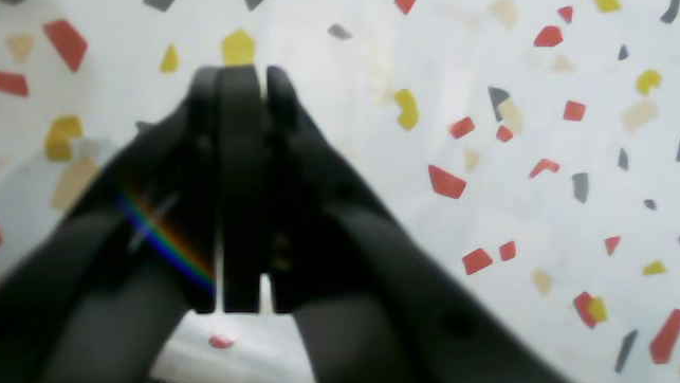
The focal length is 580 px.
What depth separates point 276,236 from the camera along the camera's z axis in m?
0.098

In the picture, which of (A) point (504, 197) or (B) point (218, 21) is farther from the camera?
(A) point (504, 197)

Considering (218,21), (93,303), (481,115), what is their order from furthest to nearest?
(481,115) > (218,21) > (93,303)

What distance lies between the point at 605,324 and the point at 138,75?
0.178m

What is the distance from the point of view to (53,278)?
0.067 metres

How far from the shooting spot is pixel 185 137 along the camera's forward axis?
0.095 m

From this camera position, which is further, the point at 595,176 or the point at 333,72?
the point at 595,176

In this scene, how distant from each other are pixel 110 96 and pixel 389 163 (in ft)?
0.289

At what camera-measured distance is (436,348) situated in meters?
0.066

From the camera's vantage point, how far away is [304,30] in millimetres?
174

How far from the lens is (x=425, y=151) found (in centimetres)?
19.2

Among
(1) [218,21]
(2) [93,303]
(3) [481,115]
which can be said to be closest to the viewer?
(2) [93,303]

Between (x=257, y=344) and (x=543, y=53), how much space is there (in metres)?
0.139

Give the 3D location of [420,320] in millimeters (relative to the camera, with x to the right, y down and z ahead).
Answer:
(9, 14, 69)

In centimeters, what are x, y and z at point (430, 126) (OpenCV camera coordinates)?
(2.8, -2.2, 19.3)

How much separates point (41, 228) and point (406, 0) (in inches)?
5.16

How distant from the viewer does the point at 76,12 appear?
14.4 cm

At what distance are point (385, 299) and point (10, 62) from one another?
4.77 inches

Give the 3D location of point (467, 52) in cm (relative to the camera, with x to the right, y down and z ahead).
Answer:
(4.1, -4.7, 19.8)

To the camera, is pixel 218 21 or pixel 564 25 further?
pixel 564 25

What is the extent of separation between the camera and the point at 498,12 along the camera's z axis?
20.3 cm

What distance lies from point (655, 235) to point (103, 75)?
0.199 m

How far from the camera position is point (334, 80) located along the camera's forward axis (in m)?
0.178
